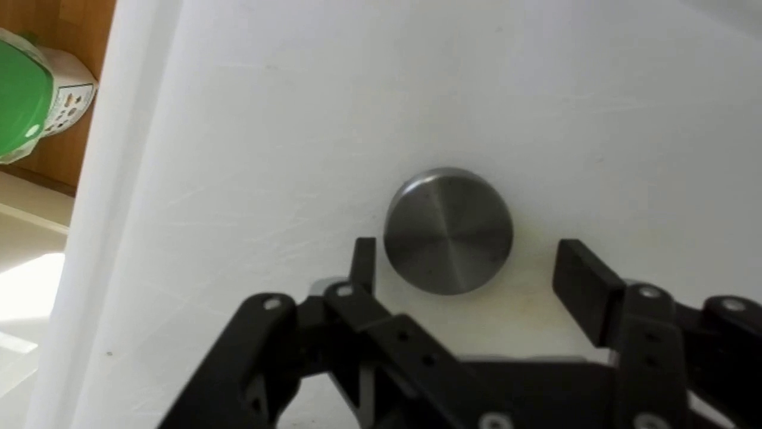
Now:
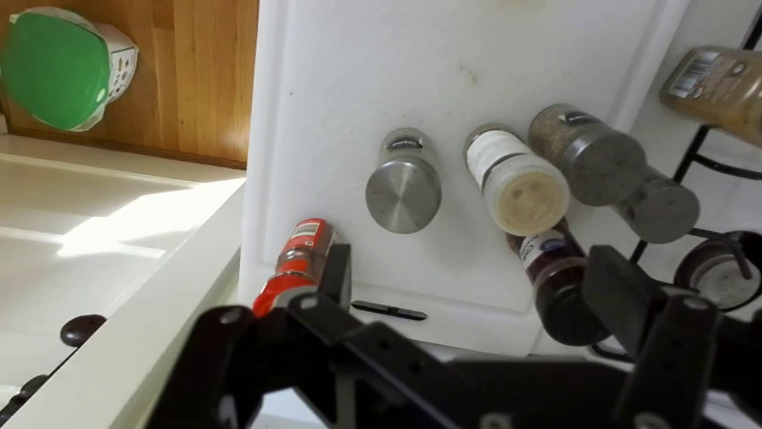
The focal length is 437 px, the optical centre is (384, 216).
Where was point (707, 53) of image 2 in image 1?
out of view
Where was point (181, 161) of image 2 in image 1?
hidden
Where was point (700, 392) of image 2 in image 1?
on the gripper
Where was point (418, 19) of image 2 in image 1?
hidden
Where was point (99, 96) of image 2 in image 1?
[30, 130]
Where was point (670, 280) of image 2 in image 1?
out of view
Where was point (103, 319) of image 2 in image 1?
out of view
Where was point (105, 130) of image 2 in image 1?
[37, 164]
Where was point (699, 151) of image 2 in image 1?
out of view
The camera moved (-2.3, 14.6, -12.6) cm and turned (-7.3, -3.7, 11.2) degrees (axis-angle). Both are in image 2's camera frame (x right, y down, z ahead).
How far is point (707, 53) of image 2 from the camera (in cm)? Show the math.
Match in image 1: out of view, so can't triangulate
Estimated depth ≈ 31.4 cm
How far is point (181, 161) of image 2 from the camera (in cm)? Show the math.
Match in image 1: hidden, so can't triangulate
Estimated depth ≈ 137.9 cm
